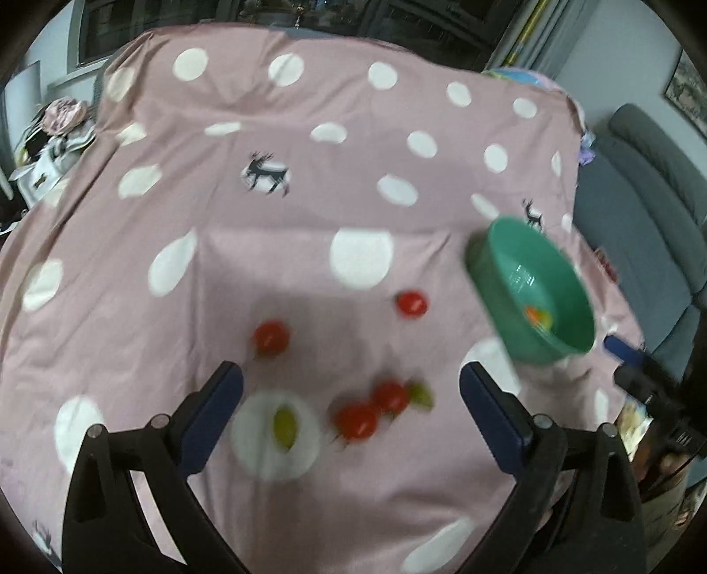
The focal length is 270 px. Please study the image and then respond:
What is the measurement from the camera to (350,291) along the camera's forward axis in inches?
10.51

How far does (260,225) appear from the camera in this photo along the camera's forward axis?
251mm

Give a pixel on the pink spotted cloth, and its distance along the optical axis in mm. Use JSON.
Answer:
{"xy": [274, 212], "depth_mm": 291}

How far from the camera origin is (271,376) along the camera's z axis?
0.197m

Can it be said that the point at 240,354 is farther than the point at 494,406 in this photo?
Yes

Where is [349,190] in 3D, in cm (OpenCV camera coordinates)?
(-0.7, -13.7, 36.2)

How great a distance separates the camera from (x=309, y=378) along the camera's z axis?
0.207 meters

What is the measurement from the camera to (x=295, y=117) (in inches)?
17.24

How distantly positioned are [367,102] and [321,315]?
46.0cm

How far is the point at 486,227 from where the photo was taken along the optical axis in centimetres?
42.6

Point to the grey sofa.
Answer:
[641, 212]

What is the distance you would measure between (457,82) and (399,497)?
2.499 ft

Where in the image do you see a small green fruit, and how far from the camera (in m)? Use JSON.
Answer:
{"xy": [420, 394], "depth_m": 0.209}

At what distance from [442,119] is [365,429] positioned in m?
0.614

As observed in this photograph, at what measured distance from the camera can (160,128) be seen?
31.7 cm

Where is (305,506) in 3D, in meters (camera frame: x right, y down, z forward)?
(-0.035, 0.152, 0.142)

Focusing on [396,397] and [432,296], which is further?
[432,296]

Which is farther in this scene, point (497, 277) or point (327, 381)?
point (497, 277)

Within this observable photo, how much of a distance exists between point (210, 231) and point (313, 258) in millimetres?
103

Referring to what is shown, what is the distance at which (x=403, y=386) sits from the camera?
8.05 inches
